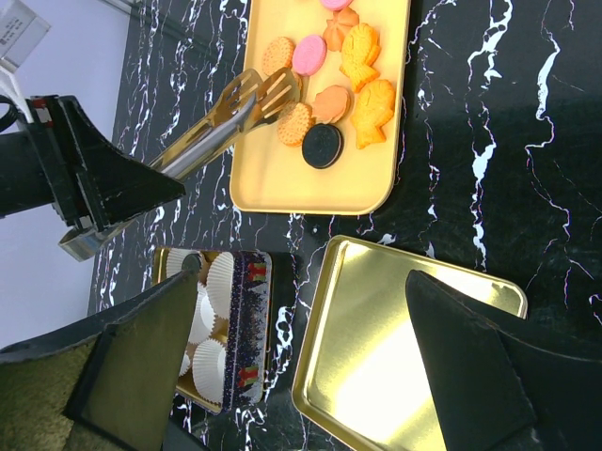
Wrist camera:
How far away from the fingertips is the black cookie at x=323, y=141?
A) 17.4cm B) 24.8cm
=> B)
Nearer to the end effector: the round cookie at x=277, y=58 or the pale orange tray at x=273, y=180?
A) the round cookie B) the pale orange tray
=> B)
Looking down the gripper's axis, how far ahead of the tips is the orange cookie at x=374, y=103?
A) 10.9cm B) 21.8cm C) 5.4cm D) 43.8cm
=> B)
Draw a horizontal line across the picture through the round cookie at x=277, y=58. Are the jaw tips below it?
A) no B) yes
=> B)
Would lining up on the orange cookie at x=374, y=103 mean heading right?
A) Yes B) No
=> A)
